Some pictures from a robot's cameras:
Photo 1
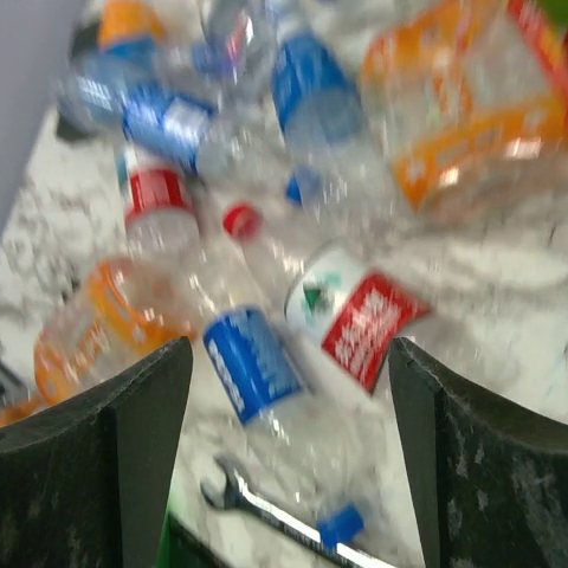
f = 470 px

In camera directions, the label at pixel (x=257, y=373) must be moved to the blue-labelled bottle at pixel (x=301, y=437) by 0.03 meters to the right, 0.06 meters down and 0.04 meters forward.
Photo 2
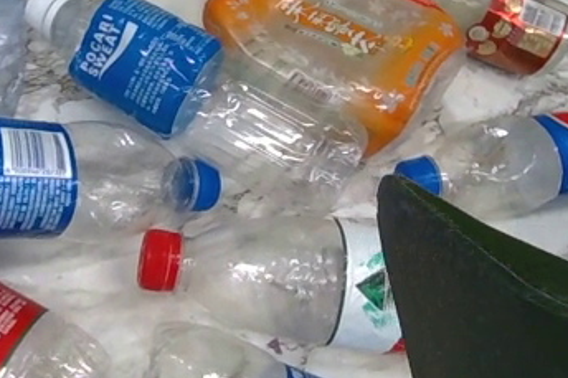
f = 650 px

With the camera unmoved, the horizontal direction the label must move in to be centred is right.
